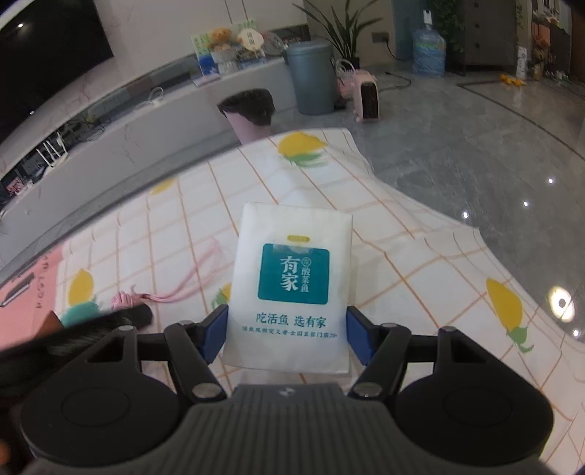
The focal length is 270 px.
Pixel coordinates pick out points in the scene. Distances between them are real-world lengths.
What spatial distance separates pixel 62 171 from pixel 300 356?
165.3 cm

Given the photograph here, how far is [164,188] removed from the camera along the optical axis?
1.115ft

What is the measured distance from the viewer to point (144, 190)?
1.182 meters

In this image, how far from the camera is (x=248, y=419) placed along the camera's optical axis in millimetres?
53

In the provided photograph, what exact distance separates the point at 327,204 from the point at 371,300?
109 mm

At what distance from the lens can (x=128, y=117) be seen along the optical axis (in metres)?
1.198

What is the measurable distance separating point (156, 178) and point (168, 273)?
3.867ft

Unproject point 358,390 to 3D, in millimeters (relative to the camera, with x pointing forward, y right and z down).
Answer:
(61, 18, 37)

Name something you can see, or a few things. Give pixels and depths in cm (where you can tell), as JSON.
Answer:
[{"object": "pink heater", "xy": [368, 97], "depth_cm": 107.2}, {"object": "water jug", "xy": [428, 51]}, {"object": "teal label", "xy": [293, 289], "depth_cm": 13.7}]

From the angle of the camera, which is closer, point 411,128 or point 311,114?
point 411,128

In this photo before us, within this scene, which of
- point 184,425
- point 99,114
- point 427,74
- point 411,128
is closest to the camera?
point 184,425

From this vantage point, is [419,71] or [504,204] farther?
[419,71]

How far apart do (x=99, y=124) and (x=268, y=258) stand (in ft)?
5.707

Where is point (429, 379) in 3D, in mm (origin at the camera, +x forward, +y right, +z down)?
(62, 39, 36)

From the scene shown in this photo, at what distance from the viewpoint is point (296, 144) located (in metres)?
0.359

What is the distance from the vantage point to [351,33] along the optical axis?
4.329ft

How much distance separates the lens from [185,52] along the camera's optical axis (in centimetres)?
120.0

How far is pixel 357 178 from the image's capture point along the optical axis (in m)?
0.292
